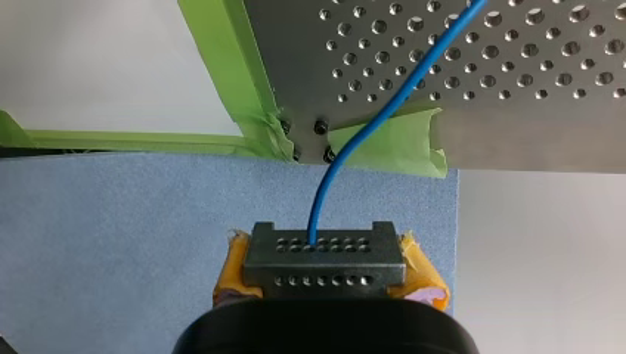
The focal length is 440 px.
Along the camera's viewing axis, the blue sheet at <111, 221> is 48.7 centimeters out.
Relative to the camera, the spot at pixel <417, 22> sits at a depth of 25.0 centimeters.
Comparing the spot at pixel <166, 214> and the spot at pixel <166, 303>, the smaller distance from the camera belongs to the spot at pixel <166, 214>.
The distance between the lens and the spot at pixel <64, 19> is 31.6 centimeters.
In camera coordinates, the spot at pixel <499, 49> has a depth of 25.1 centimeters.
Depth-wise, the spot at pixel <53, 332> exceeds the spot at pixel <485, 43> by 37.7 centimeters.
